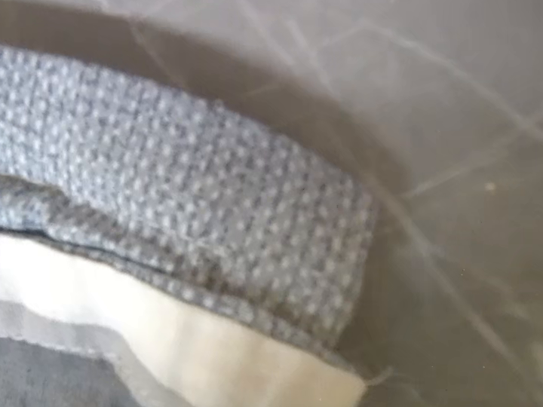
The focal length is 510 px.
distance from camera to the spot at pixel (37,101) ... 8.5 cm
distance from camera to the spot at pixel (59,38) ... 9.9 cm
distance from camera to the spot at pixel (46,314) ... 8.4 cm
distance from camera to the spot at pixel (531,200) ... 8.9 cm
